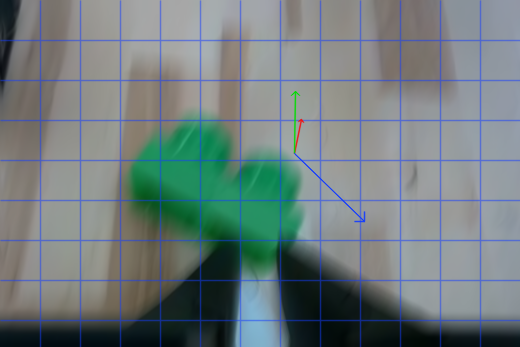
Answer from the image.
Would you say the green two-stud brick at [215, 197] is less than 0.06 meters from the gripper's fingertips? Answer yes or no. Yes
